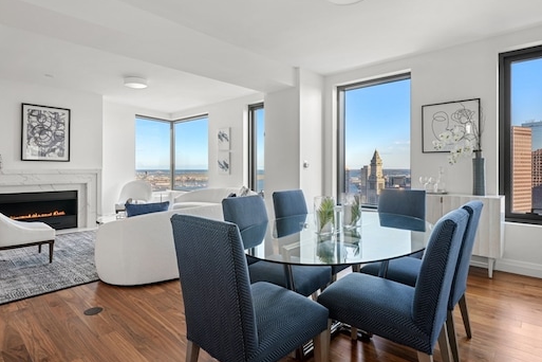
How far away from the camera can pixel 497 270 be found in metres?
3.71

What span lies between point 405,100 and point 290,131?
1617 millimetres

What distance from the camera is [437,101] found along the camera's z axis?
399 cm

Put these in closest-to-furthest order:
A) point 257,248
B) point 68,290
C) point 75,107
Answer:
point 257,248, point 68,290, point 75,107

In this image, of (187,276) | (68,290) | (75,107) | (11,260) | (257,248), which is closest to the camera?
(187,276)

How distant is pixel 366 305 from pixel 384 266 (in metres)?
0.64

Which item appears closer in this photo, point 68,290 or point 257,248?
point 257,248

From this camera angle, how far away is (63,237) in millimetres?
5027

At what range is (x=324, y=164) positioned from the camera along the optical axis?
4997 mm

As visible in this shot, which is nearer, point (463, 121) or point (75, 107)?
point (463, 121)

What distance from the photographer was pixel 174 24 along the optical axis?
9.84 feet

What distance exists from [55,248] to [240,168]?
3362 mm

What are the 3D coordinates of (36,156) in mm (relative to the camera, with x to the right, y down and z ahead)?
(-3988, -422, 5196)

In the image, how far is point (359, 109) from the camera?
4.87m

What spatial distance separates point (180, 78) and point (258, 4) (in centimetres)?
267

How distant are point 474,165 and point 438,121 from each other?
2.31 feet

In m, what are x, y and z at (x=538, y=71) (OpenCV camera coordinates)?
(2.80, -1.16, 3.50)

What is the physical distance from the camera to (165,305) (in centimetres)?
270

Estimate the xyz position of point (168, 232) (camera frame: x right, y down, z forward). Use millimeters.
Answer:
(-1023, 506, 3144)

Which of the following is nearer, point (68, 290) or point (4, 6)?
point (4, 6)

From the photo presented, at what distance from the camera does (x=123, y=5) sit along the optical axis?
2.59m

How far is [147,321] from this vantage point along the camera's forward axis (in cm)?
241

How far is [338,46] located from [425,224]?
2259 mm
